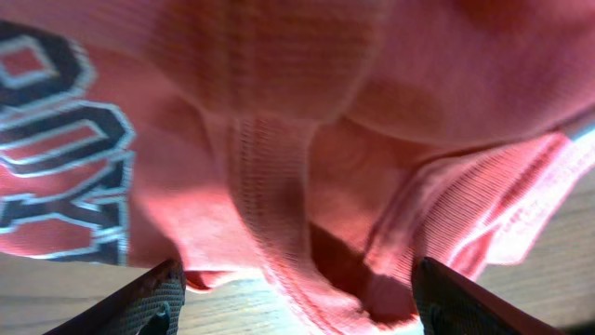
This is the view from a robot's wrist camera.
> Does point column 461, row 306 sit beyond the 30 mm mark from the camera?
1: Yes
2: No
1
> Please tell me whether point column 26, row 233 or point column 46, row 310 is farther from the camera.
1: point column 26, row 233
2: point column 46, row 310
2
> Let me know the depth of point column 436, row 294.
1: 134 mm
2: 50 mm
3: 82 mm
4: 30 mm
3
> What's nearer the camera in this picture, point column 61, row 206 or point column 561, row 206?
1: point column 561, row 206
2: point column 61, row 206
2
